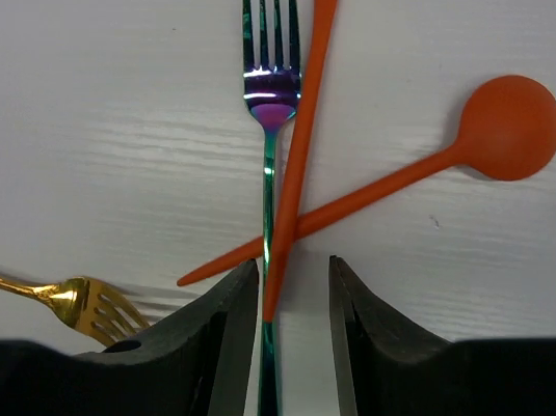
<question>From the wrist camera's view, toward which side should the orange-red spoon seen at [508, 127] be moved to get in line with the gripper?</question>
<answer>left</answer>
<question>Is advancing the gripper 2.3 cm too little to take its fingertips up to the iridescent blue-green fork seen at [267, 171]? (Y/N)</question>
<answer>Y</answer>
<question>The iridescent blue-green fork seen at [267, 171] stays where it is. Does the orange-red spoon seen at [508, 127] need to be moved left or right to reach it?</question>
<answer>left</answer>
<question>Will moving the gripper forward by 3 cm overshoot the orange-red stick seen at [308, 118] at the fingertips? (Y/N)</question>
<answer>N</answer>
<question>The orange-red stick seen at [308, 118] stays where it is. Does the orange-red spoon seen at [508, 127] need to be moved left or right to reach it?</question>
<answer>left</answer>
